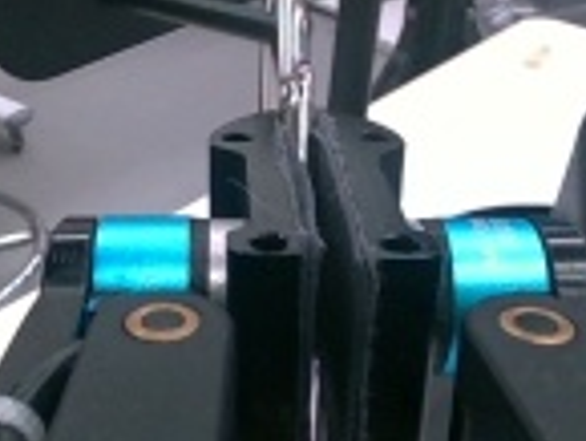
> Find the distance between the spot at (313, 143) and the spot at (74, 293).
Options: 0.04 metres | 0.01 metres | 0.02 metres
0.04 metres
> Determine whether the spot at (46, 95) or the spot at (381, 273) is closer to the camera.
Options: the spot at (46, 95) | the spot at (381, 273)
the spot at (381, 273)
> Under 0.2 metres from the camera, the spot at (74, 293)?
Options: Yes | No
Yes
> Report the depth value at the spot at (313, 143).
Options: 0.15 metres | 0.11 metres | 0.08 metres | 0.21 metres
0.11 metres
> Check whether the spot at (430, 289) lies at a greater depth than the spot at (119, 30).
Options: Yes | No
No
